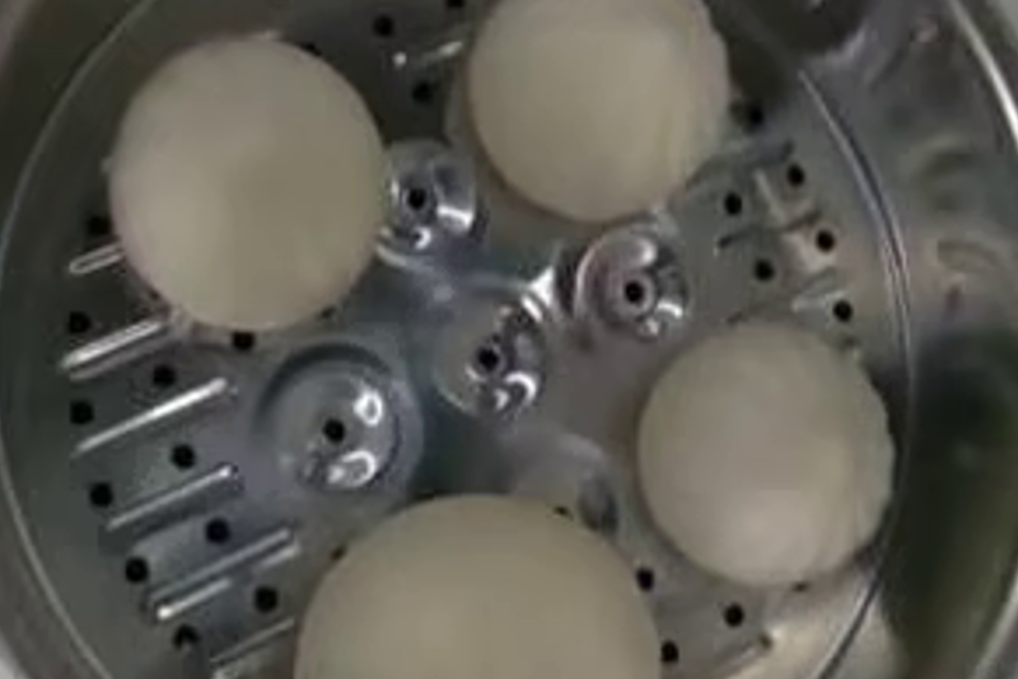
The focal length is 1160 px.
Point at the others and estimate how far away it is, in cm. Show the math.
Position in the image: (246, 159)
Edge pixels: (182, 316), (312, 56)
Span in the image = √((312 - 182)² + (316 - 56)²) = 291 px
Physical span ≈ 7.5 cm
Depth = focal length · physical span / span in the image = 1160 · 7.5 / 291 = 29.9 cm
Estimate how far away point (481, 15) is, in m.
0.349
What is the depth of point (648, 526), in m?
0.344
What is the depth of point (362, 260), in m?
0.319
